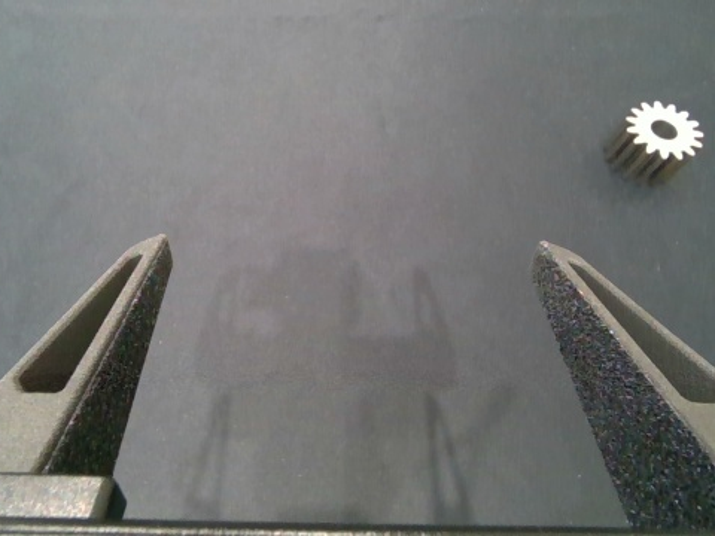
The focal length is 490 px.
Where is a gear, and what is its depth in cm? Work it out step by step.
Pixel: (654, 146)
Edge pixels: (626, 123), (684, 162)
Apparent size = √((684 - 626)² + (162 - 123)²) = 70 px
Real size ≈ 3.7 cm
Distance = focal length · real size / apparent size = 490 · 3.7 / 70 = 25.9 cm
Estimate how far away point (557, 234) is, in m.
0.28
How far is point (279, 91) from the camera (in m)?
0.33
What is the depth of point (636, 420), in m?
0.08
